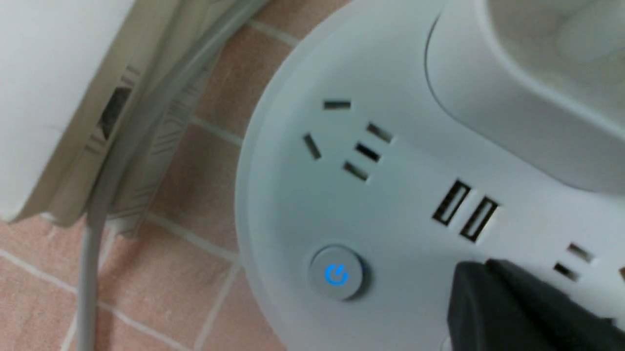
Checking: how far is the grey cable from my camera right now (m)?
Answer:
0.149 m.
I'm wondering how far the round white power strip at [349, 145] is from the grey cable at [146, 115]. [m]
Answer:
0.072 m.
